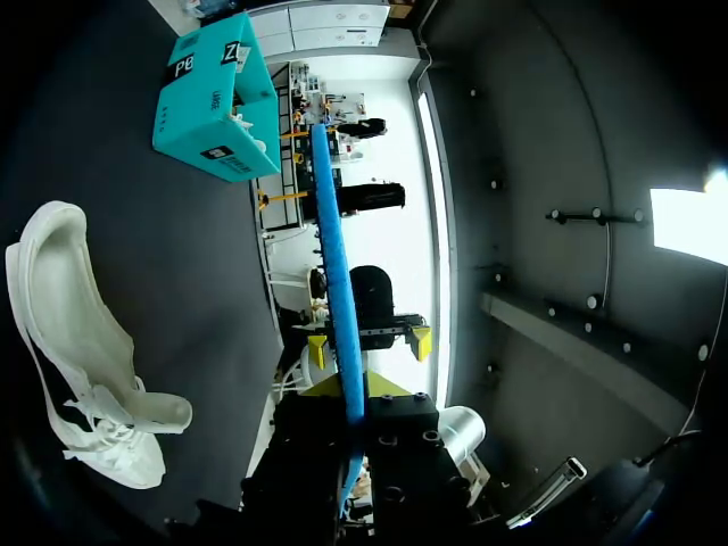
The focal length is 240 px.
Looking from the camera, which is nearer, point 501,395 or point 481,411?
point 501,395

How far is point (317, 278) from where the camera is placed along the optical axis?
2.848m

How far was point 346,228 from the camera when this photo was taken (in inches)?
124.61

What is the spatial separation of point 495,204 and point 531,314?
1.668m

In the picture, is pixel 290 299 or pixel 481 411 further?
pixel 481 411

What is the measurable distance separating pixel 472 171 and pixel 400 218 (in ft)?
4.117

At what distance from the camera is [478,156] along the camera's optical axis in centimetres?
277.3

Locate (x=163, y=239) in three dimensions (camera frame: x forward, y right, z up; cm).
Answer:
(29.4, -32.9, 6.6)

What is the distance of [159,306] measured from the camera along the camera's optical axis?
27.3 centimetres

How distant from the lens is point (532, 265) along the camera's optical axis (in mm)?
2331

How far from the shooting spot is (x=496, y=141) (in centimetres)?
246.1

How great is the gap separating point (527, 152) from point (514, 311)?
185.8 cm

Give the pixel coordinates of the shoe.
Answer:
[69, 340]

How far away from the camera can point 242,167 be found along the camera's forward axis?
1.610 feet

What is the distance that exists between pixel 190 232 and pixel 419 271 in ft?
10.861

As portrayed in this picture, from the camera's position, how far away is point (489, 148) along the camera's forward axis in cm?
265.8

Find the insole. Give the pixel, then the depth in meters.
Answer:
(338, 274), 0.074 meters

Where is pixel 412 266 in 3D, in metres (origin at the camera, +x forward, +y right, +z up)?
(3.439, 0.735, 0.180)

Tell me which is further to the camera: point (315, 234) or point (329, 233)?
point (315, 234)
